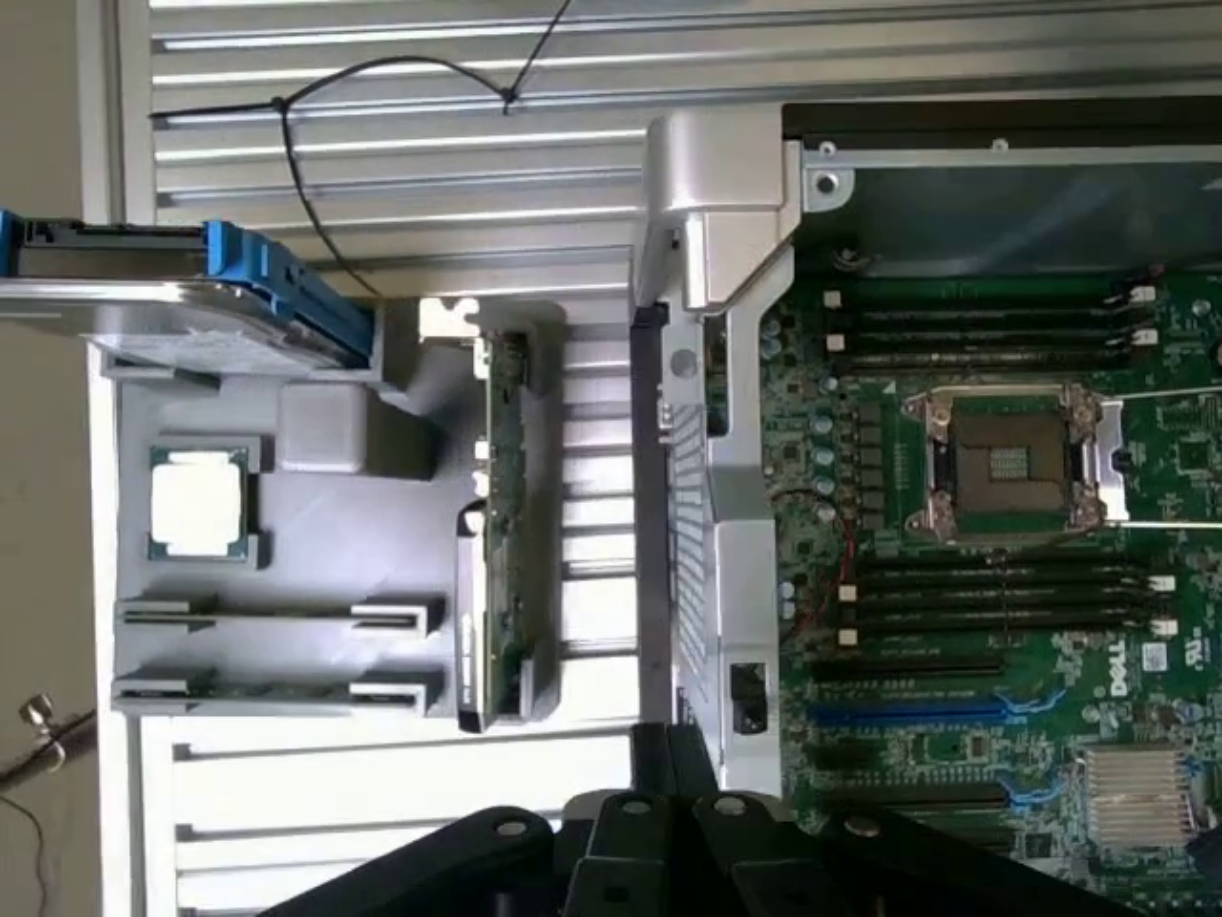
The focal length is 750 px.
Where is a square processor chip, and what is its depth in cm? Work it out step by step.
Location: (199, 505)
Edges: (201, 559), (203, 449)
Span in pixels = √((203 - 201)² + (559 - 449)²) = 110 px
Real span ≈ 5.3 cm
Distance from the camera = focal length × real span / span in pixels = 750 × 5.3 / 110 = 36.1 cm
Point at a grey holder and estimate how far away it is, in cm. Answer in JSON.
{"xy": [308, 633], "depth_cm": 36.6}
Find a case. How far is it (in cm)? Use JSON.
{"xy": [695, 213], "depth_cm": 21.5}
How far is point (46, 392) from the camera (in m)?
1.238
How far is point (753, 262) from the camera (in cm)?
21.5
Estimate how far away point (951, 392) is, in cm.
36.2
